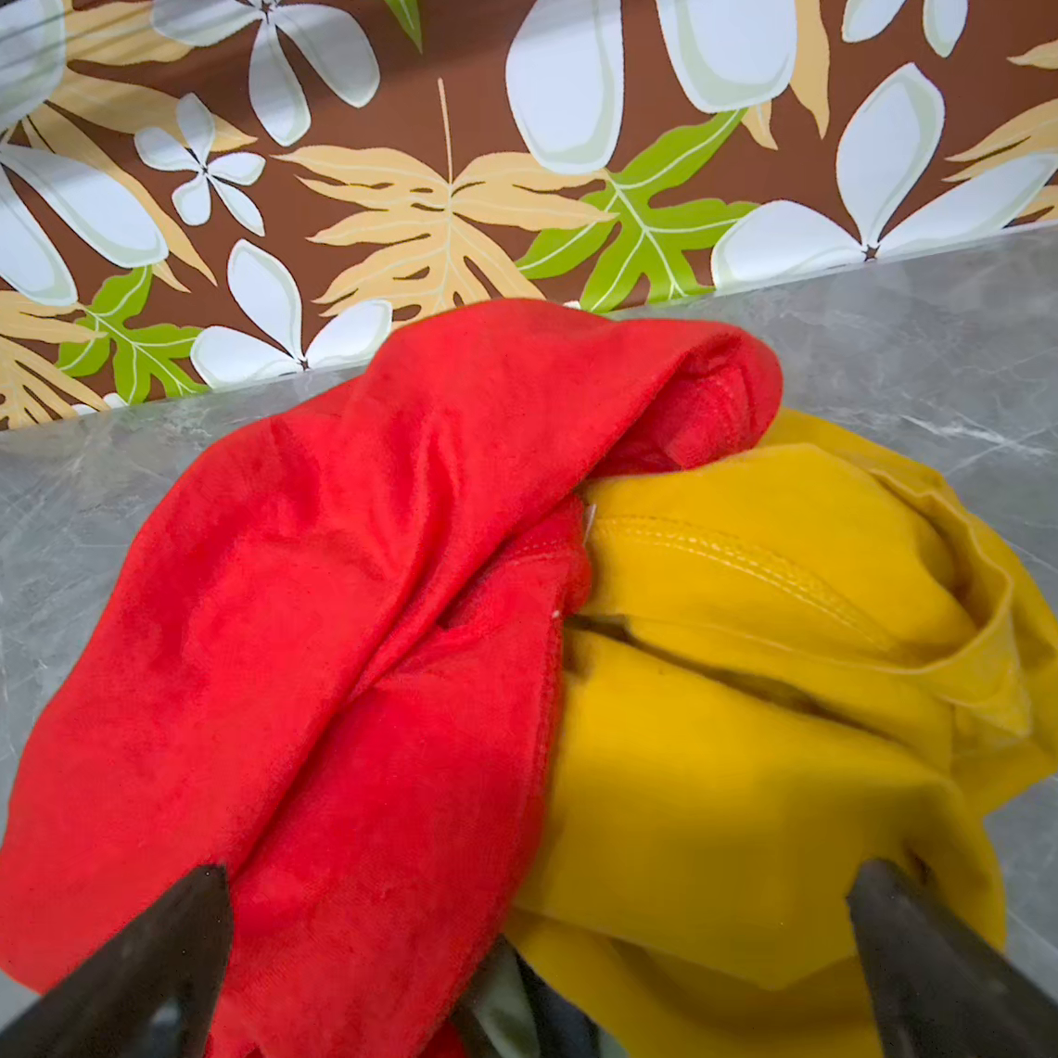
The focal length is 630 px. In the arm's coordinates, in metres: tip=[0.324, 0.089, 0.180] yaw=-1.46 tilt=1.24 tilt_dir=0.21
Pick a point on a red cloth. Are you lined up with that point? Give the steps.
Red cloth: at (322, 613)
Going straight down, the gripper lands at: (606, 980)
Offset right in the picture ≈ -0.061 m
Offset up in the picture ≈ 0.072 m
Picture right, in the arm's axes = (cos(yaw), sin(yaw)) = (cos(-1.46), sin(-1.46)) = (0.111, -0.994)
Picture up, in the arm's axes = (-sin(yaw), cos(yaw)) = (0.994, 0.111)
Move = offset right × picture right + offset up × picture up = -0.061 × (0.111, -0.994) + 0.072 × (0.994, 0.111) = (0.065, 0.069) m
Goal = tip + move = (0.324, 0.089) + (0.065, 0.069) = (0.389, 0.158) m
Length of the move = √(0.065² + 0.069²) = 0.095 m
Lined up (within 0.02 m)? 0.095 ≥ 0.02, so no
